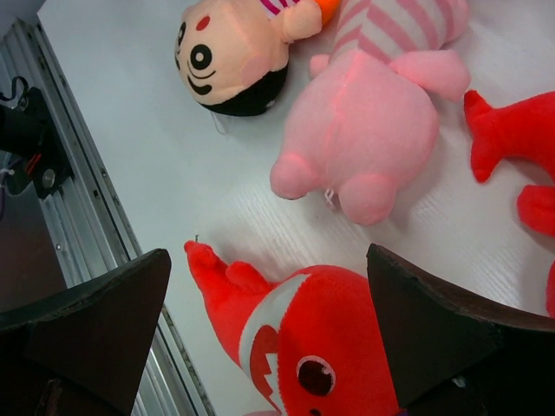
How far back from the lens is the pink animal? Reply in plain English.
Relative to the camera, the pink animal sits at a depth of 226 mm.
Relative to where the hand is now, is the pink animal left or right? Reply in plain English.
The side of the gripper that the pink animal is on is the right.
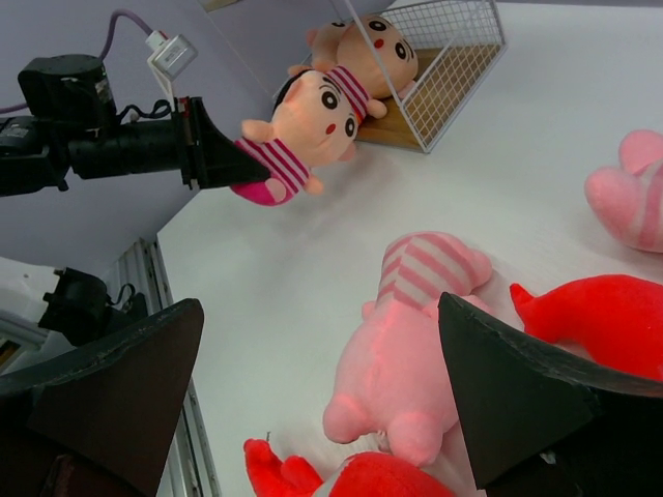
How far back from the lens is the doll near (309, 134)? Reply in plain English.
Relative to the camera, the doll near (309, 134) sits at a depth of 453 mm.
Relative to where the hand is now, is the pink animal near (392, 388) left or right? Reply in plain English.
The side of the gripper that the pink animal near (392, 388) is on is the right.
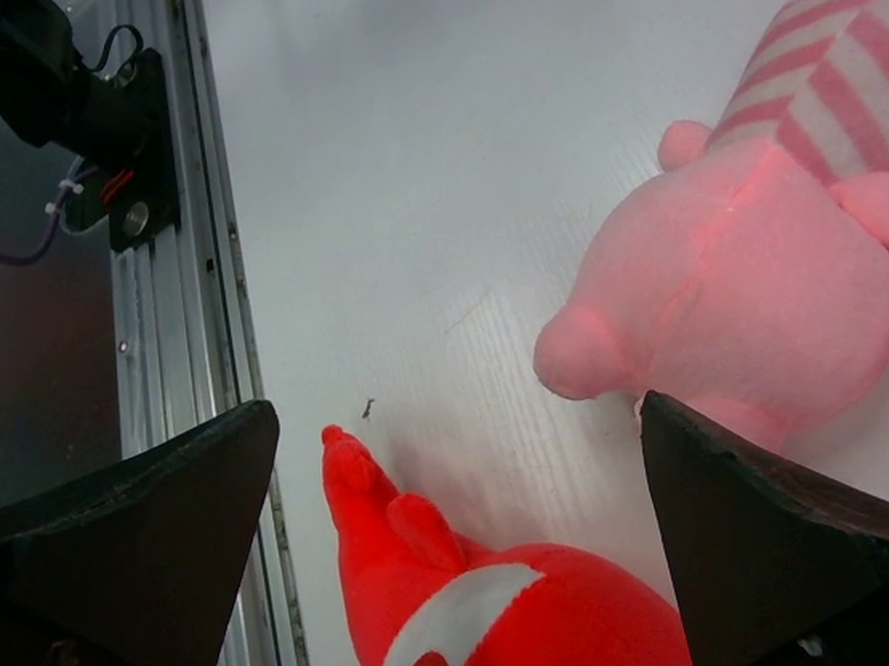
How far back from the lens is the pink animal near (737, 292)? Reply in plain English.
Relative to the camera, the pink animal near (737, 292) sits at a depth of 208 mm.
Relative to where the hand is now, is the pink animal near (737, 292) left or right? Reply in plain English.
The side of the gripper that the pink animal near (737, 292) is on is the right.
